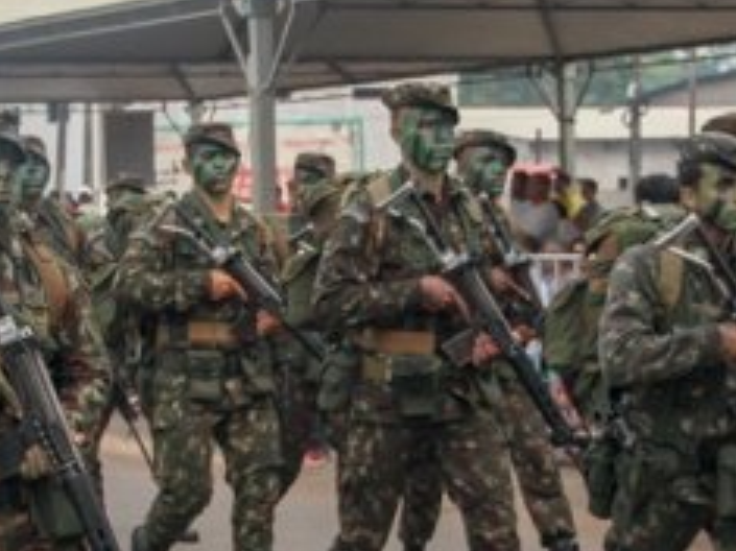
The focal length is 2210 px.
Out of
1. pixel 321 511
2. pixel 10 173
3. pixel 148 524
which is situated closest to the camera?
pixel 10 173

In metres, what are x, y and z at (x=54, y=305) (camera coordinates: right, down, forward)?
(-0.76, 0.07, 5.38)

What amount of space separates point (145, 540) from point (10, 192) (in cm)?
394

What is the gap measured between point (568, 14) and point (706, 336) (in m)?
12.4

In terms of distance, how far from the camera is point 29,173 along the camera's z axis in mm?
5977

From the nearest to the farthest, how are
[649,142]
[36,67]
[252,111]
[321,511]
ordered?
[321,511], [252,111], [36,67], [649,142]

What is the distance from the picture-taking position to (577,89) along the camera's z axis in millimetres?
22212

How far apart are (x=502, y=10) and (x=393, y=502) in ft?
36.2

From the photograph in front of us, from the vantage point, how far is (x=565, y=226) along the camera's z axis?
15.2m

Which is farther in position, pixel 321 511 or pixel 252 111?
pixel 252 111

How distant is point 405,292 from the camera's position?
7.00 meters

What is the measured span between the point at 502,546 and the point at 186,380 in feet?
7.74

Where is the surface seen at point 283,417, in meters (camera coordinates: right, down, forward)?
(-0.40, 0.67, 10.41)

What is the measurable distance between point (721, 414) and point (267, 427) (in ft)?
10.4

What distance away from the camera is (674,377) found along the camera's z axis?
5.80 meters

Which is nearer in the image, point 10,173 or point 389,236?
point 10,173

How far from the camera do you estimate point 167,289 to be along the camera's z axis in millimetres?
8905

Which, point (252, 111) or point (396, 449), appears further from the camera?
point (252, 111)

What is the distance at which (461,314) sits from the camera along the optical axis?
7.09 m

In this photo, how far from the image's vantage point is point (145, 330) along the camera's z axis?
9.22 metres

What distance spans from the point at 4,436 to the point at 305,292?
106 inches

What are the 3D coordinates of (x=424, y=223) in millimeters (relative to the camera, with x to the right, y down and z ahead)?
(182, -166, 7174)

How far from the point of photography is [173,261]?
29.7 ft
